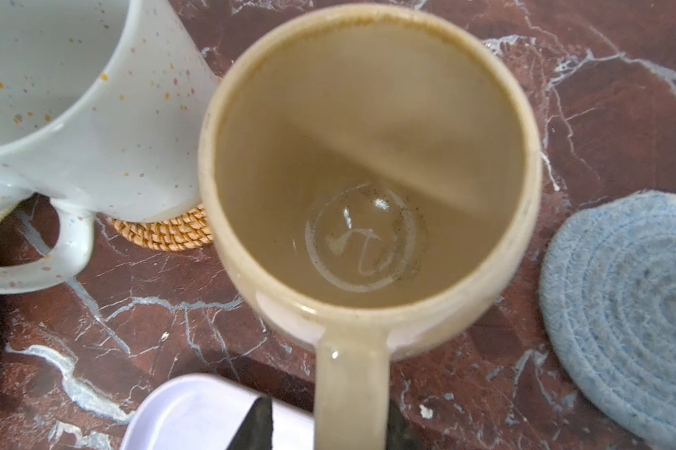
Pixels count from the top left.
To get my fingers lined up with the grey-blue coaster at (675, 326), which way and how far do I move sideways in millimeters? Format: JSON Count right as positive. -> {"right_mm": 158}
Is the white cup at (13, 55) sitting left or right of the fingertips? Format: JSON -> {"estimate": "left"}
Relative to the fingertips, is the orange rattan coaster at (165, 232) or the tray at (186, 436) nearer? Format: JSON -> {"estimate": "tray"}
